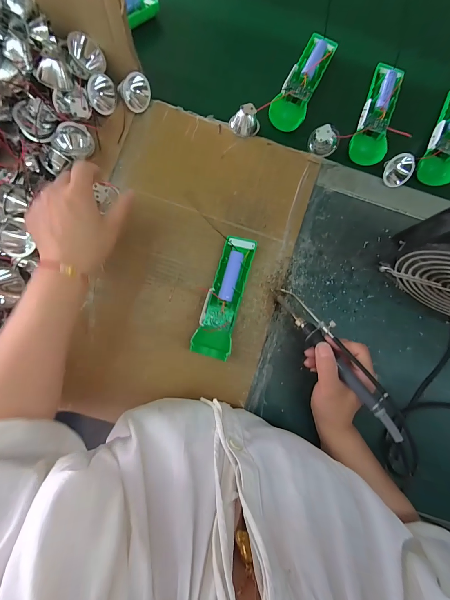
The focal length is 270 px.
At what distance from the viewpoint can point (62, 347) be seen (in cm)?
26.6

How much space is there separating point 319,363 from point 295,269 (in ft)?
0.452

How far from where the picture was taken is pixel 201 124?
0.382 meters

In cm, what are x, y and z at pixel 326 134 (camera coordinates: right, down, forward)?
(13.6, -22.2, 36.5)

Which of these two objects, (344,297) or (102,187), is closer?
(102,187)

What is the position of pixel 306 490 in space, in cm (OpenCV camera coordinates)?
(6.7, 15.5, 22.2)

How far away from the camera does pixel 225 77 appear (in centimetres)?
71.0

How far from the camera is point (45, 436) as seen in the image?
0.244 meters

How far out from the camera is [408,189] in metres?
0.381

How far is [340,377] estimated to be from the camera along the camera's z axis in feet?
1.017

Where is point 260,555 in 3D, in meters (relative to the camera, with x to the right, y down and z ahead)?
(0.022, 0.158, 0.168)

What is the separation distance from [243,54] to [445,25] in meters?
0.429

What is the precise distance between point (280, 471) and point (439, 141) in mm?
450

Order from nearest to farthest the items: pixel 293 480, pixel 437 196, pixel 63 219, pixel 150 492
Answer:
1. pixel 150 492
2. pixel 293 480
3. pixel 63 219
4. pixel 437 196

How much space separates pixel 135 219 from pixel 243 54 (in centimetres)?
59.3

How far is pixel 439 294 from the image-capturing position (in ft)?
1.119

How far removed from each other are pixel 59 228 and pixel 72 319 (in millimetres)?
88

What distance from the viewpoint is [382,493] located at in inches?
11.91

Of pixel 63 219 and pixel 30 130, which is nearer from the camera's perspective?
pixel 63 219

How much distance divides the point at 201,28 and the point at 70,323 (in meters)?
0.785

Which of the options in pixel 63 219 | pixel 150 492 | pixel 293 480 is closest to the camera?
pixel 150 492

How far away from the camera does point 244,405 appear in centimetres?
36.1
